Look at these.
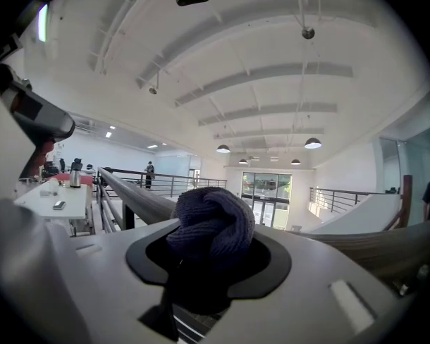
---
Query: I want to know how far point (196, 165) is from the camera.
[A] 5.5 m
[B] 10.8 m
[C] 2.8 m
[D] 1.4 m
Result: [A] 5.5 m
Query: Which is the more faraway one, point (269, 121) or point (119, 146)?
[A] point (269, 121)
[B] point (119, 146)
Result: [B] point (119, 146)
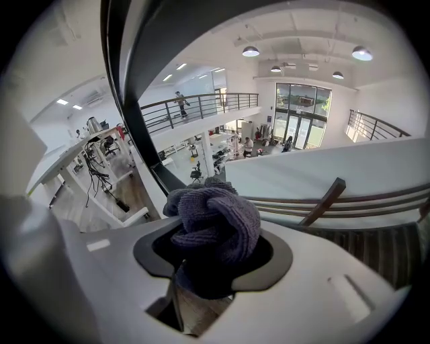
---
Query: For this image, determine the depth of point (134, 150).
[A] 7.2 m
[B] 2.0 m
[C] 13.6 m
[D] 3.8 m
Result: [B] 2.0 m
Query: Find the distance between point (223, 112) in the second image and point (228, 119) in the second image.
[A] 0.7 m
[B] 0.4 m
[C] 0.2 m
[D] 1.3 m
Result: [B] 0.4 m
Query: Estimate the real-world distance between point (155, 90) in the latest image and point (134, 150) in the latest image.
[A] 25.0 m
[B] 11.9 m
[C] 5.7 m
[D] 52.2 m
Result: [C] 5.7 m
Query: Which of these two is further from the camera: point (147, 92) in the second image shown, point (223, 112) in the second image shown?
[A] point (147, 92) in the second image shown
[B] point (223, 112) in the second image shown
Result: [A] point (147, 92) in the second image shown
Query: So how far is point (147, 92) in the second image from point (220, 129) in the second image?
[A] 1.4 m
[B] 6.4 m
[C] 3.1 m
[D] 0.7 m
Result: [B] 6.4 m
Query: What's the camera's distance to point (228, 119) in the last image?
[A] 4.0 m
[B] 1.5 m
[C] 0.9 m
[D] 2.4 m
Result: [A] 4.0 m
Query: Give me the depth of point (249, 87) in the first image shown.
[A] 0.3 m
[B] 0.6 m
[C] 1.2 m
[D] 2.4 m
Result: [D] 2.4 m
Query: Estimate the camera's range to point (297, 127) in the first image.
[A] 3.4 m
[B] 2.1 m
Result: [A] 3.4 m
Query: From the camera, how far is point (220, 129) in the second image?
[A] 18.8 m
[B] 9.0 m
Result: [B] 9.0 m
